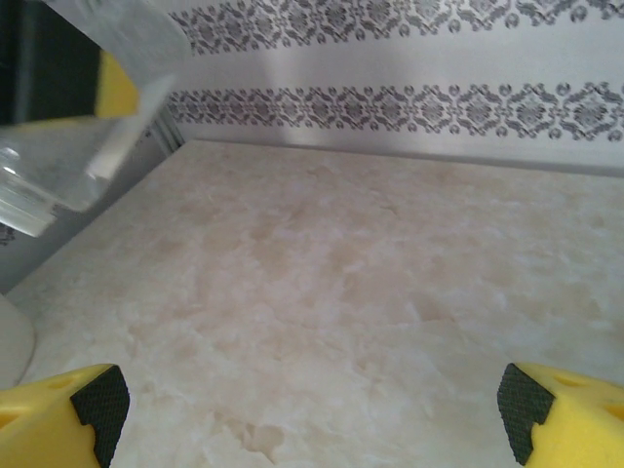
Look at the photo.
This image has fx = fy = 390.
> how far away is the spot at pixel (253, 50) from the camera in this shot
(a) 417 mm
(b) 854 mm
(c) 1222 mm
(d) 597 mm
d
> Give me the depth of the table located at (341, 273).
(a) 447 mm
(b) 898 mm
a
> What's the camera depth reading for the spot at pixel (512, 215)?
(a) 884 mm
(b) 1768 mm
(c) 442 mm
c
> From this vantage point, how far off is the spot at pixel (505, 35)?
(a) 296 mm
(b) 419 mm
(c) 594 mm
b
> Roughly how far is the table located at (341, 273) from the spot at pixel (512, 215) in the actual scene?
(a) 209 mm
(b) 100 mm
a
> Give me the direct distance from the spot at pixel (383, 44) to the spot at pixel (286, 181).
(a) 151 mm
(b) 620 mm
(c) 387 mm
(d) 242 mm
d
